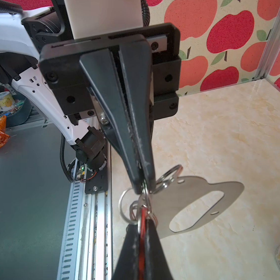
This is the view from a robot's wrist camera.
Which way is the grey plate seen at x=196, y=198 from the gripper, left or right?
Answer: The grey plate seen at x=196, y=198? right.
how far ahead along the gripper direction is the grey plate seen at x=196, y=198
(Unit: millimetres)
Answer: About 19 millimetres.
